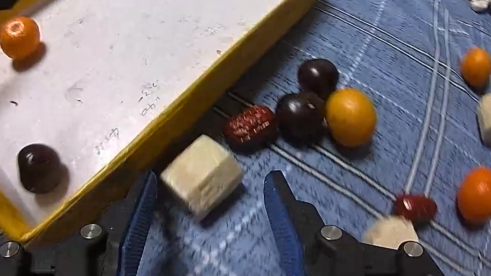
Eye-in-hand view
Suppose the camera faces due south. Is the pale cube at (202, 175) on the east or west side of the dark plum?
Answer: west
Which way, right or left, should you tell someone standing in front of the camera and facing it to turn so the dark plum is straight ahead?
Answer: right
